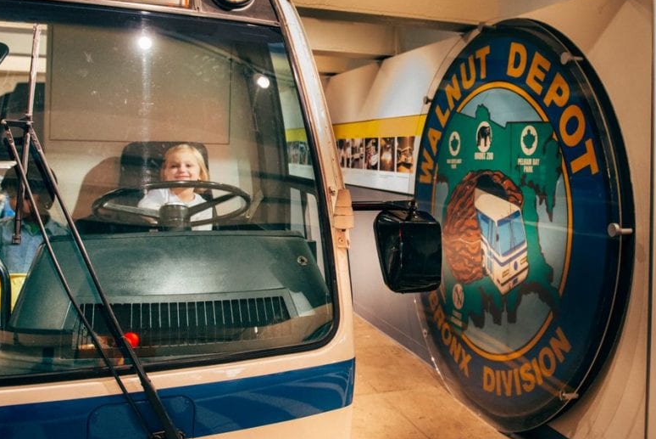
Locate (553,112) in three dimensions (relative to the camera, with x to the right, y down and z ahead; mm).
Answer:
(1374, -653, 3601)

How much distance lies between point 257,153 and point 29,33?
0.79 metres

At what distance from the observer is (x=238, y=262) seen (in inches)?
69.2

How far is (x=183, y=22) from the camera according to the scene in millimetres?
1803

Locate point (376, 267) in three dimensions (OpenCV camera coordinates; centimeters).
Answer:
(53, 53, 649)

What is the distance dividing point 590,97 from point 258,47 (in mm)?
2189

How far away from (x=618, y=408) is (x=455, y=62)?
2685mm

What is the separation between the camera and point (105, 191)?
1.74 meters

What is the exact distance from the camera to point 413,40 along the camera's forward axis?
6216 millimetres

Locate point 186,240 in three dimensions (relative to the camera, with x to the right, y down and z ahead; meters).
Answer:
(-0.43, 0.06, 1.76)

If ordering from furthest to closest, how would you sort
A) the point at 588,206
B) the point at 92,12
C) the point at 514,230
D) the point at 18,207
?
the point at 514,230 > the point at 588,206 > the point at 92,12 > the point at 18,207

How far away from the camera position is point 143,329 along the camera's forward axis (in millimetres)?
1545

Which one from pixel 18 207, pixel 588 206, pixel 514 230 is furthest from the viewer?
pixel 514 230

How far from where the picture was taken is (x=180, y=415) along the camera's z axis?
1.47 metres

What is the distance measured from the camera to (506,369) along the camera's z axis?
13.2 ft

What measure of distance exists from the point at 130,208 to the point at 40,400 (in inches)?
23.7

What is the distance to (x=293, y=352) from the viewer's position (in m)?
1.64

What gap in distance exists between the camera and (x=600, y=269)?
3.31 m

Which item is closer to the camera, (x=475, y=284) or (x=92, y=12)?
(x=92, y=12)

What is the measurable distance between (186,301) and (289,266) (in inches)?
13.4

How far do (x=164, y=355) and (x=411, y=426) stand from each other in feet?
10.2

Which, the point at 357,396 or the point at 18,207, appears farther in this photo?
the point at 357,396

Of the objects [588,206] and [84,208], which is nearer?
[84,208]
